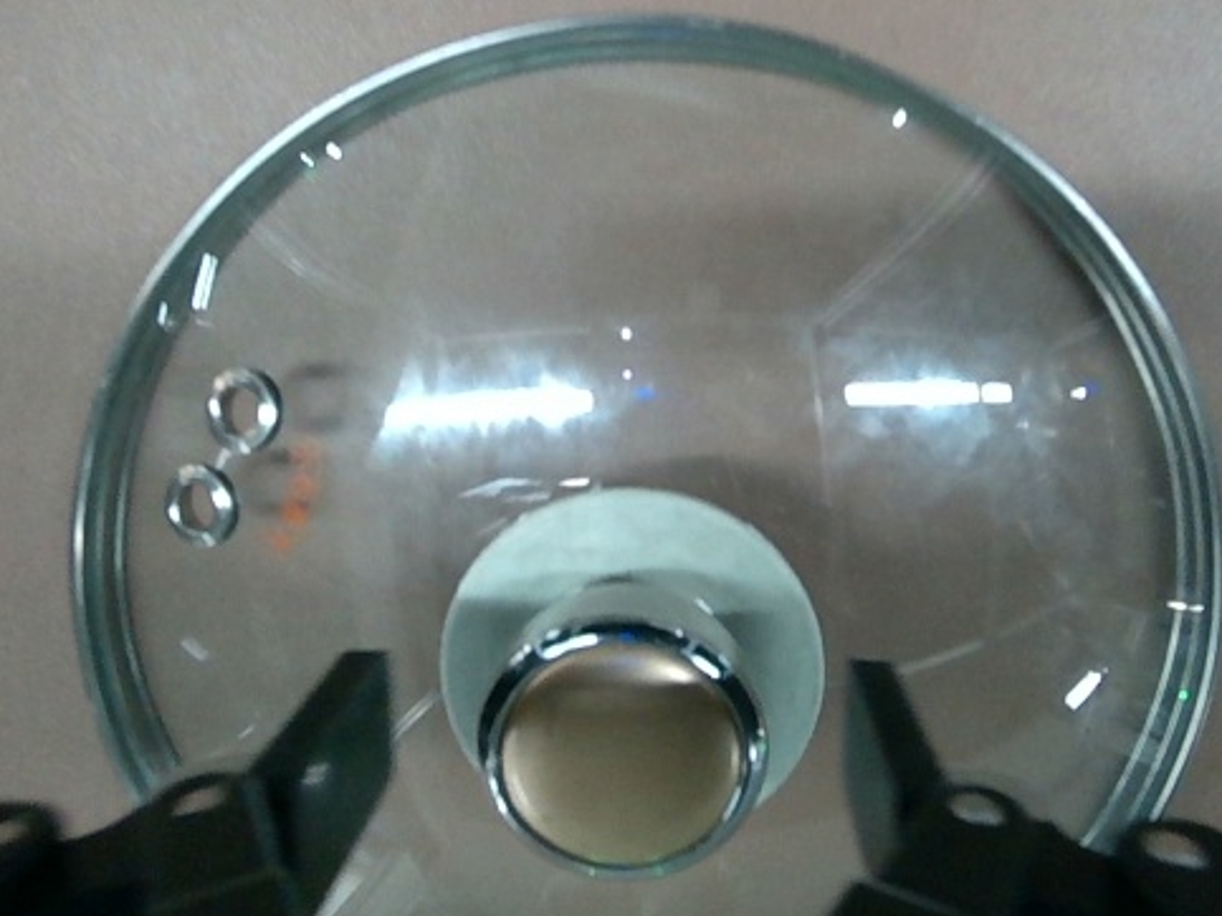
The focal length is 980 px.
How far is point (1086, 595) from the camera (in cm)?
21.4
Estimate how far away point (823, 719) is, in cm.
21.9
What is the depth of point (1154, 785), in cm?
21.8
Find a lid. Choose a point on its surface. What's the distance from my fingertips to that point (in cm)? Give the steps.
Where the fingertips would meet: at (616, 728), depth ≈ 16.4 cm
Lid: at (616, 358), depth ≈ 20.5 cm
Ahead = object depth - fingertip depth = 20.5 - 16.4 = 4.1 cm
Right of the fingertips ≈ -0.3 cm
Down from the fingertips ≈ -6.2 cm
Distance = √(ahead² + right² + down²) = √(4.1² + (-0.3)² + (-6.2)²) = 7.4 cm
